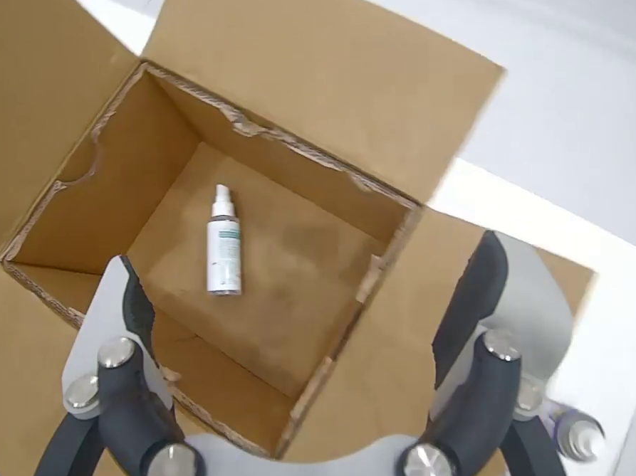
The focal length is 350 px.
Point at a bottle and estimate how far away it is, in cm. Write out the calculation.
Pixel: (225, 243)
Edges: (224, 185), (224, 295)
Span in pixels = 295 - 185 = 110 px
True span ≈ 12.8 cm
Depth = focal length * true span / span in pixels = 350 * 12.8 / 110 = 40.7 cm
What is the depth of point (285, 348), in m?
0.401
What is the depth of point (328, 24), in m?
0.291
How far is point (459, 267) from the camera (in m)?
0.249
